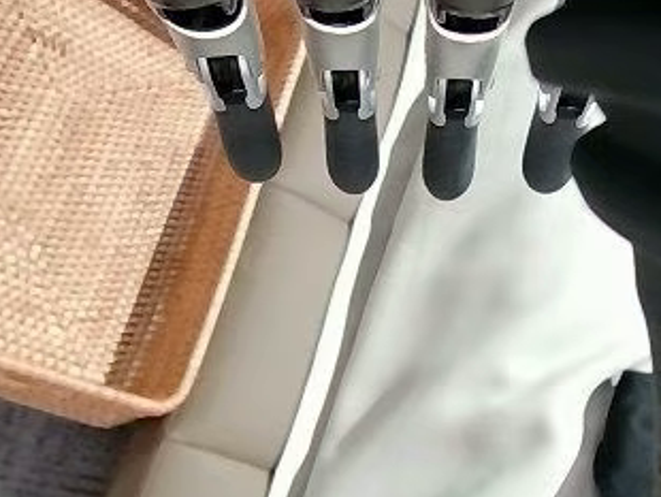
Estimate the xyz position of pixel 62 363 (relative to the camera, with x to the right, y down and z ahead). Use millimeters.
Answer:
(-190, 84, 483)

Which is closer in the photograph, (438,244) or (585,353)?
(585,353)

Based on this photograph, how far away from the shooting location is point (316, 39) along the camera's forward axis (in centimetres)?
15.0

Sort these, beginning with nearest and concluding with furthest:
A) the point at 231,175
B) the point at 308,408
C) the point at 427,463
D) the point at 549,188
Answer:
the point at 549,188 → the point at 427,463 → the point at 308,408 → the point at 231,175

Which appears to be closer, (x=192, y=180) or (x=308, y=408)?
(x=308, y=408)

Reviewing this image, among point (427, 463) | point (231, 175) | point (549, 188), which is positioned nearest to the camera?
point (549, 188)

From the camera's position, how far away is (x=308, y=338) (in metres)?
0.476

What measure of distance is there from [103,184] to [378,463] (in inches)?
12.19

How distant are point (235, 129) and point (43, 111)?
424 millimetres

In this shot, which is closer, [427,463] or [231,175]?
[427,463]

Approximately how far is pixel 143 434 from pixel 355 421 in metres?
0.156

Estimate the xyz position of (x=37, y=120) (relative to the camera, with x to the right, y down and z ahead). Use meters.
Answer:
(-0.219, -0.094, 0.532)

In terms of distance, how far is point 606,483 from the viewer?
348 millimetres

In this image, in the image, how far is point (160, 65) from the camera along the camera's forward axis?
1.944 feet

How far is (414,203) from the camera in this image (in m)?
0.519

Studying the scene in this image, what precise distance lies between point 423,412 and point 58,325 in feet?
0.894

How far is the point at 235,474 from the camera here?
42.9 cm

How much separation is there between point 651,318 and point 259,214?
457 millimetres

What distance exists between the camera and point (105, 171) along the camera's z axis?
0.546 meters

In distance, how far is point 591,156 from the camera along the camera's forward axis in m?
0.064

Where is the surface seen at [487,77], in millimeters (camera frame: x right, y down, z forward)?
(36, -39, 153)

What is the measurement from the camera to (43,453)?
22.96 inches

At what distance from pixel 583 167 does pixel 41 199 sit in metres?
0.511
